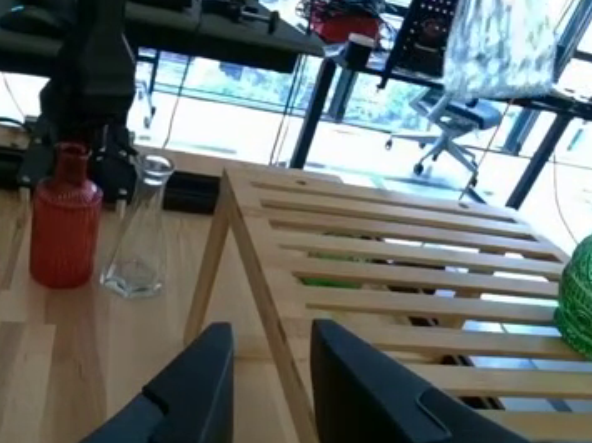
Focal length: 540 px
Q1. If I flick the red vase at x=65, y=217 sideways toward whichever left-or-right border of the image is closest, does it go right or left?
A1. left

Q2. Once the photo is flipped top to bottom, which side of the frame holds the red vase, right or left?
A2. left

